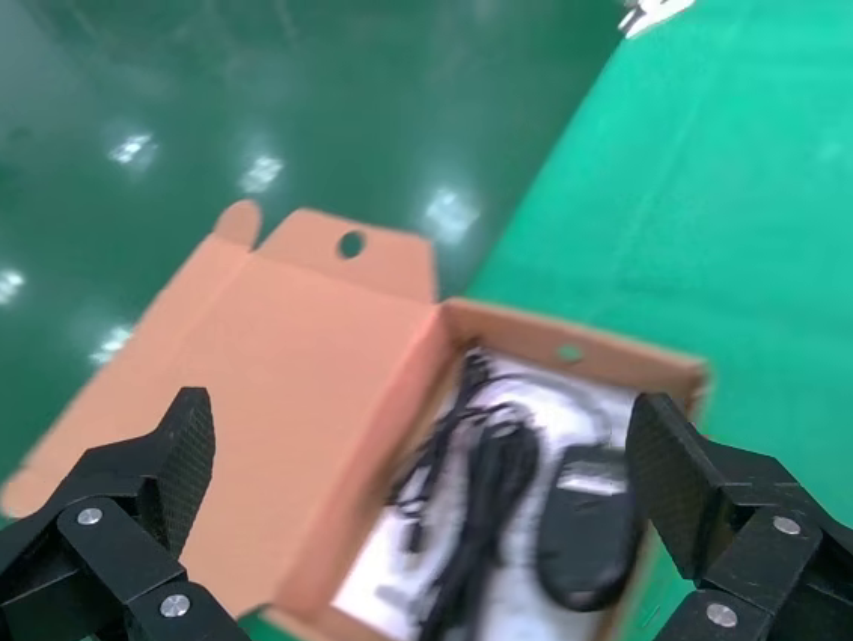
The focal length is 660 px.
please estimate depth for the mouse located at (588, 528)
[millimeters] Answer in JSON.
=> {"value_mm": 350}
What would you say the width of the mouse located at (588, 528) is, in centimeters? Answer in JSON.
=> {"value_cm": 5.1}
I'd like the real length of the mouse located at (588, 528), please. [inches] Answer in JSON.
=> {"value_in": 3.6}
